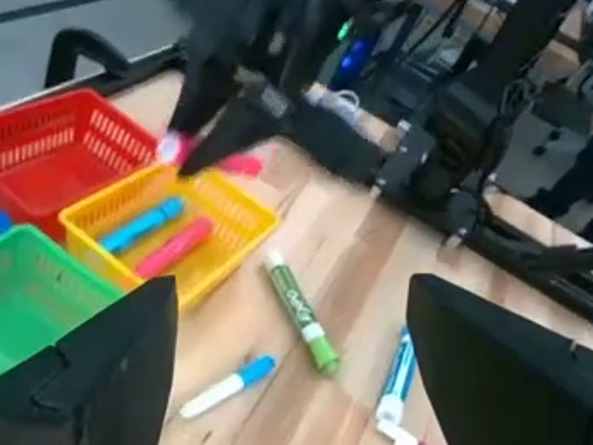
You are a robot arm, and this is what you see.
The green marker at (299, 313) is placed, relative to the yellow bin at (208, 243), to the right in this shot.
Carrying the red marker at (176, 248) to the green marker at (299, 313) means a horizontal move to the right in the frame.
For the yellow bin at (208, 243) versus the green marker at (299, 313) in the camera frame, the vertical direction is up.
